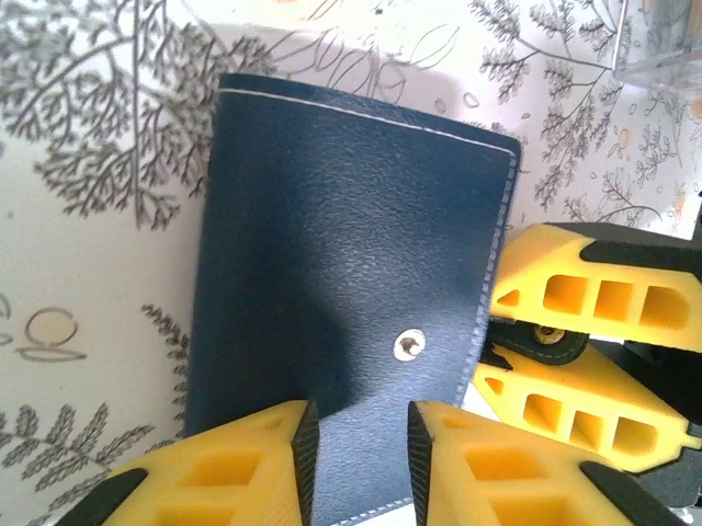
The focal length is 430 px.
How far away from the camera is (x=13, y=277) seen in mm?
72

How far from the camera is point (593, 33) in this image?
0.520ft

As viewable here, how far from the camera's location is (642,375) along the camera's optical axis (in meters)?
0.134

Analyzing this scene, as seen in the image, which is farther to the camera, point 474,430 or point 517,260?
point 517,260

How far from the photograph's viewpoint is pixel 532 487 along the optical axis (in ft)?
0.188

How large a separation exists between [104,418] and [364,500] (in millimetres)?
66

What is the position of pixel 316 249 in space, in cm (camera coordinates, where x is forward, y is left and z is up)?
(8.4, 0.7, 0.3)

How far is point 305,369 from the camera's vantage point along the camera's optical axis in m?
0.090

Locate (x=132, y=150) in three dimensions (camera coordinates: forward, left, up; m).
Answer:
(0.078, 0.041, 0.021)

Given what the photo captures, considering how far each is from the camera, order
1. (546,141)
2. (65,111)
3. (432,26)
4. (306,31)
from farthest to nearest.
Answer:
1. (546,141)
2. (432,26)
3. (306,31)
4. (65,111)

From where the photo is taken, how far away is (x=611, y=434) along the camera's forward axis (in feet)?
0.382

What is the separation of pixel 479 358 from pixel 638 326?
1.67 inches

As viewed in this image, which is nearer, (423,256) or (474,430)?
(474,430)

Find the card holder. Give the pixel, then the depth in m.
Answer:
(351,242), 0.087 m

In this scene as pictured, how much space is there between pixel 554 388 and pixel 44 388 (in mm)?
122

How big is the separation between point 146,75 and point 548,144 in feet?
0.445

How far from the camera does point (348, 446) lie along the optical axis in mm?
101

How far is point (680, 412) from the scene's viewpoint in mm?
113
